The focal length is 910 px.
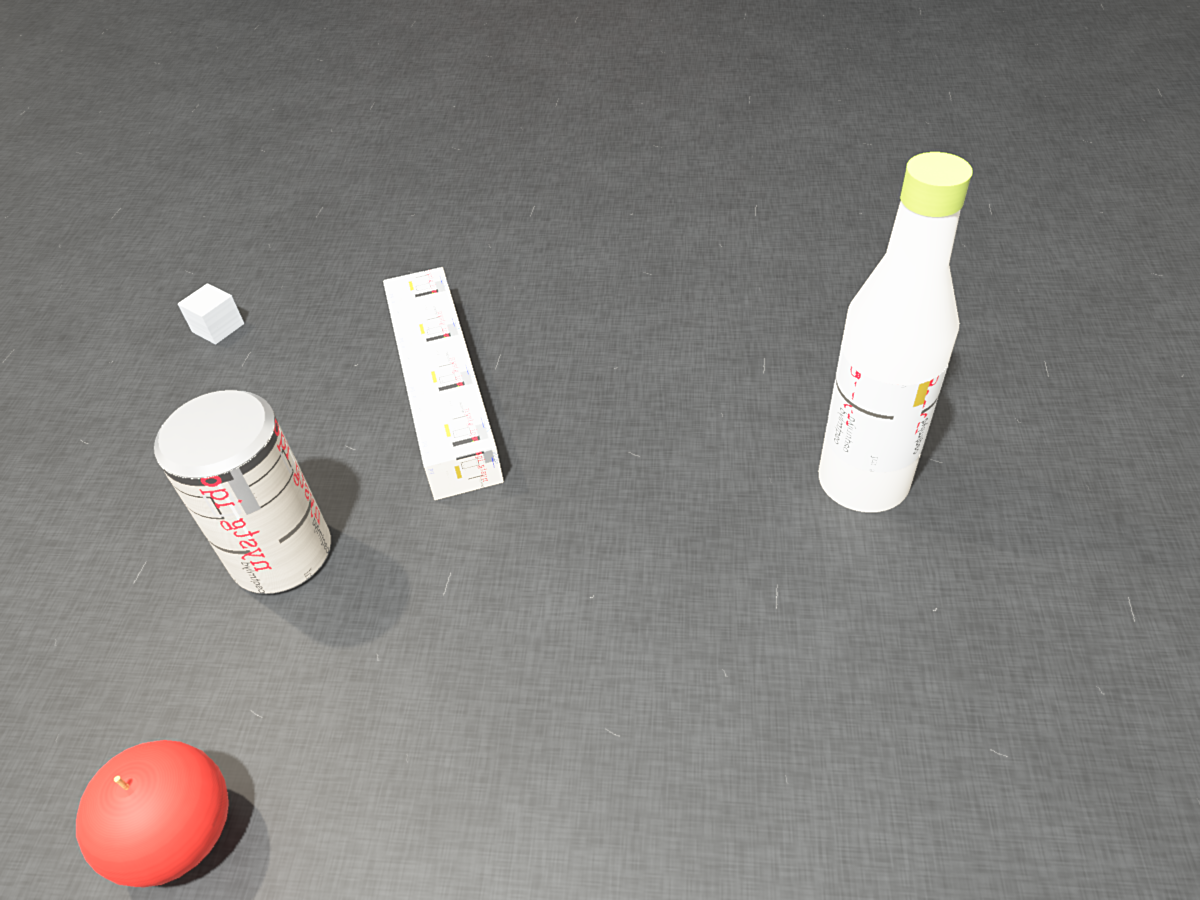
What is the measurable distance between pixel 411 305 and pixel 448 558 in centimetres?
22.2

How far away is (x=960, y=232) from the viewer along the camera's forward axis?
784mm

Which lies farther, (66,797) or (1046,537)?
(1046,537)

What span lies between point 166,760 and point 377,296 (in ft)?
1.423

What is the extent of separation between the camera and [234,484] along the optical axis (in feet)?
1.630

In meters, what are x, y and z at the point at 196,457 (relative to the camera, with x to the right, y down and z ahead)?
(-0.218, 0.004, 0.491)

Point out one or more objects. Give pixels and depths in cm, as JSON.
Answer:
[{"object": "cube", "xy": [211, 313], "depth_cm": 72.7}, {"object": "box", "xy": [441, 386], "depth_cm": 64.1}]

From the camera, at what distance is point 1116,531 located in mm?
570

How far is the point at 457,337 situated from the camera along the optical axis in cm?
67.6

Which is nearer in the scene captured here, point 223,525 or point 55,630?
point 223,525

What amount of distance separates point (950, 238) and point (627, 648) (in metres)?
0.285

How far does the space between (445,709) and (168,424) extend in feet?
0.733

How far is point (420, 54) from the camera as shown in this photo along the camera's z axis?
1077 mm

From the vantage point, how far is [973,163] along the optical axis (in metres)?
0.854

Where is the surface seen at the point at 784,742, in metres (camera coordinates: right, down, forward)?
(0.100, 0.158, 0.492)

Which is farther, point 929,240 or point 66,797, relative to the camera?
point 66,797

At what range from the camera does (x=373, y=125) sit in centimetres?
97.0

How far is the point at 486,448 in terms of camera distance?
59.9 centimetres
